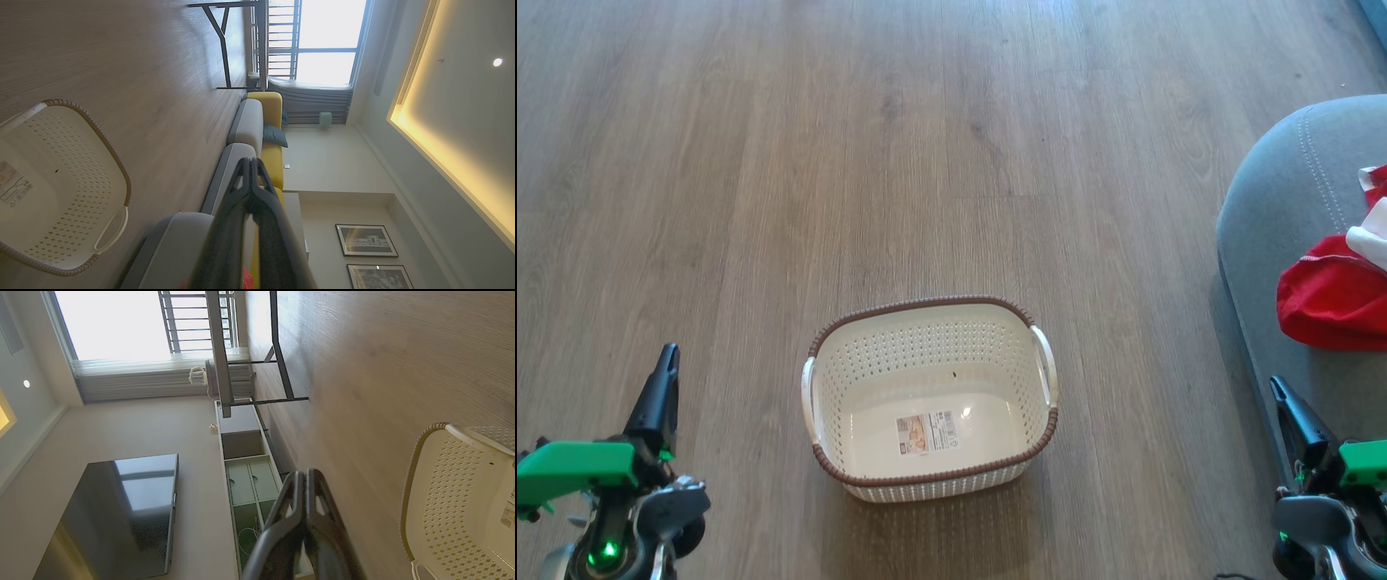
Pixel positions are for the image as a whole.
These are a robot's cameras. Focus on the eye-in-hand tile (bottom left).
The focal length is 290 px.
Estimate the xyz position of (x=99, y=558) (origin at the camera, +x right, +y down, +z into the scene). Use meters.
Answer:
(-0.861, 0.677, 1.746)

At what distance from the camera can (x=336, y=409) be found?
3.960 ft

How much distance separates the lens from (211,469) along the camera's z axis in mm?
2416

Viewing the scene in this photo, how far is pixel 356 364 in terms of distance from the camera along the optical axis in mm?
1002

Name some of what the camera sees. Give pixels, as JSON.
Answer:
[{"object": "thin dark-legged table", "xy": [219, 338]}]

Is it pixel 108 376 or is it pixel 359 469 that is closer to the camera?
pixel 359 469

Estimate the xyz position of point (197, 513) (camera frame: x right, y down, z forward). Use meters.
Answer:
(-0.393, 0.527, 2.056)

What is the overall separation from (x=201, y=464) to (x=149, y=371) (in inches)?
58.79

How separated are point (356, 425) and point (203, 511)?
4.514 feet

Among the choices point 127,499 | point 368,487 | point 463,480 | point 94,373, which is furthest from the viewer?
point 94,373

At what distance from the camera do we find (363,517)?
1065 millimetres

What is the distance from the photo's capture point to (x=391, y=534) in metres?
0.88

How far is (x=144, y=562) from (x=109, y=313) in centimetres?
296.7

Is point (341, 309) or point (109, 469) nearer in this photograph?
point (341, 309)

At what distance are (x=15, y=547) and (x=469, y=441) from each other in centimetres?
244.3

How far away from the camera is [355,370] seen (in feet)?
3.33

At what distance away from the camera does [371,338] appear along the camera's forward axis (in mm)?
883

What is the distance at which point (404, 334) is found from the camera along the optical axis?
713mm
